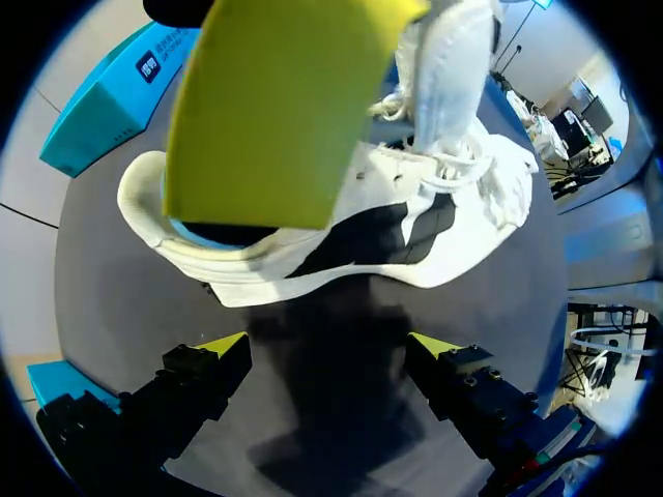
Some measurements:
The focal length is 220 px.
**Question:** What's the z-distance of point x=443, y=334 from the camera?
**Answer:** Somewhere near 17.3 centimetres.

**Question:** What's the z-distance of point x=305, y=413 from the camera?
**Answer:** Somewhere near 16.0 centimetres.

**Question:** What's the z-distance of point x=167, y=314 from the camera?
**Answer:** Somewhere near 17.1 centimetres.

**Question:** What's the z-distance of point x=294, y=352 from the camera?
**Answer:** Somewhere near 17.0 centimetres.

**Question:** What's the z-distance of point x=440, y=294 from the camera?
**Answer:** Somewhere near 17.9 centimetres.

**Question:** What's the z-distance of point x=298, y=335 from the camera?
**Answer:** Somewhere near 17.2 centimetres.

